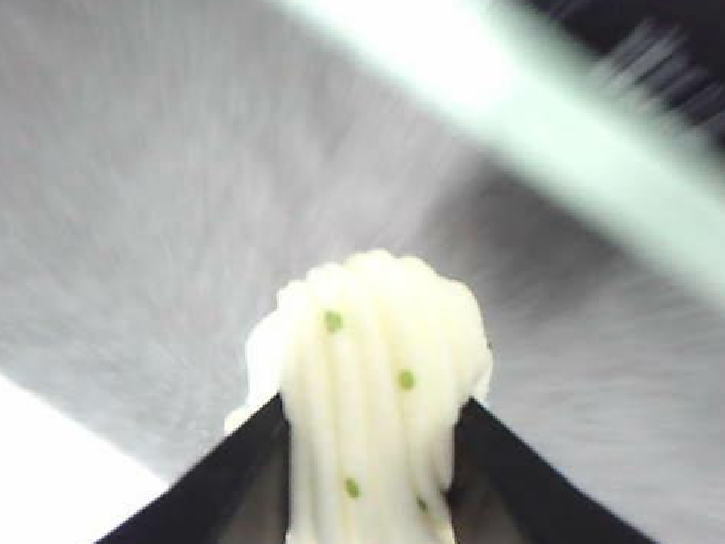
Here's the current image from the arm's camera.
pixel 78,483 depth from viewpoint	23.0 centimetres
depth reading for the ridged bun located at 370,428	10.6 centimetres
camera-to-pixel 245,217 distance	21.0 centimetres
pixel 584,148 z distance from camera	14.4 centimetres
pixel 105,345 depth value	22.1 centimetres
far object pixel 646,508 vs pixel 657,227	Pixel 646,508
